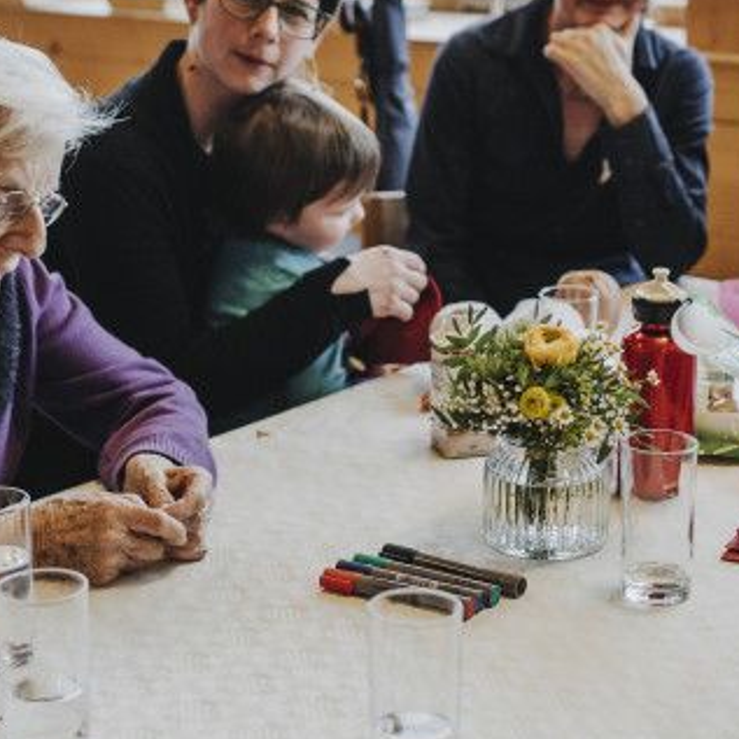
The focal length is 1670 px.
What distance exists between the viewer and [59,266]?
241cm

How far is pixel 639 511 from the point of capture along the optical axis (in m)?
1.58

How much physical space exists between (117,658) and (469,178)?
158 centimetres

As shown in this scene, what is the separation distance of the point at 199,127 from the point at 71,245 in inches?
11.3

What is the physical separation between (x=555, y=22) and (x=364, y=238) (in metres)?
0.49

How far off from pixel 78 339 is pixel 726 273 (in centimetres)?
186

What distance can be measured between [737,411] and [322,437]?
1.61 ft

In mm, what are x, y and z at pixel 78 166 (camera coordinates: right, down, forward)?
(-416, -289, 2362)

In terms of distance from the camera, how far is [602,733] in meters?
1.34

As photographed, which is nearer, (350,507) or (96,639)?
(96,639)

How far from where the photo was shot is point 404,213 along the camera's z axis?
9.68 feet

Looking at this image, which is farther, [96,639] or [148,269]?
[148,269]

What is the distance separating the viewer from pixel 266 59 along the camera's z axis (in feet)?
8.12

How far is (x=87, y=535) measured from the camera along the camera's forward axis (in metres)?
1.61

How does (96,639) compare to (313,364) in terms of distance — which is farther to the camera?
(313,364)

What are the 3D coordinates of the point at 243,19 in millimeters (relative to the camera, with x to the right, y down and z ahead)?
(-186, -518, 2461)

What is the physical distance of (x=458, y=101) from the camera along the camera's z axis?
9.38 feet

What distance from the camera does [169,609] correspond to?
1.56 meters

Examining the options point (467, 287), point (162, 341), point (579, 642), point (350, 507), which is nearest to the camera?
point (579, 642)

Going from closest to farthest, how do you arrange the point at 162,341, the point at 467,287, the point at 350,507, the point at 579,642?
the point at 579,642 < the point at 350,507 < the point at 162,341 < the point at 467,287

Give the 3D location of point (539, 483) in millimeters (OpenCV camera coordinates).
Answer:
(167, 112, 1654)

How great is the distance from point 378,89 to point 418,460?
1.48 meters

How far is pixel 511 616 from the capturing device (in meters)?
1.55
